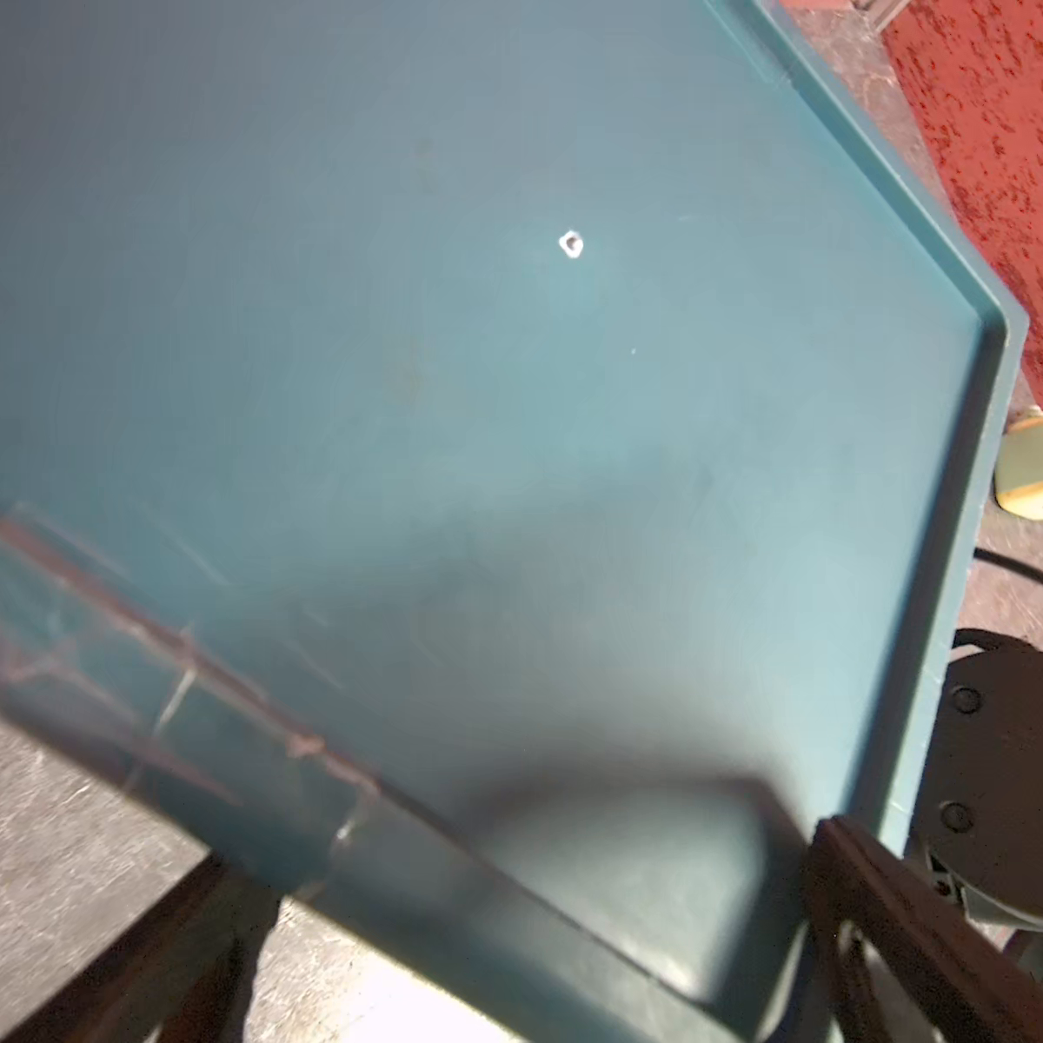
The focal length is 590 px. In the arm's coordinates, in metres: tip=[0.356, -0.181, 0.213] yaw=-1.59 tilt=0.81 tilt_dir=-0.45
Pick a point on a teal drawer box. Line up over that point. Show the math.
Teal drawer box: pixel (438, 362)
Going straight down, the gripper lands at: (544, 848)
Gap right in the picture ≈ -0.024 m
Gap up in the picture ≈ 0.070 m
Picture right, in the arm's axes = (cos(yaw), sin(yaw)) = (cos(-1.59), sin(-1.59)) = (-0.019, -1.000)
Picture up, in the arm's axes = (-sin(yaw), cos(yaw)) = (1.000, -0.019)
Move = gap right * picture right + gap up * picture up = -0.024 * (-0.019, -1.000) + 0.070 * (1.000, -0.019) = (0.070, 0.023) m
Goal = tip + move = (0.356, -0.181) + (0.070, 0.023) = (0.426, -0.158) m
Length of the move = sqrt(0.070^2 + 0.023^2) = 0.074 m
Lined up before moving (within 0.02 m)? 0.074 >= 0.02, so no
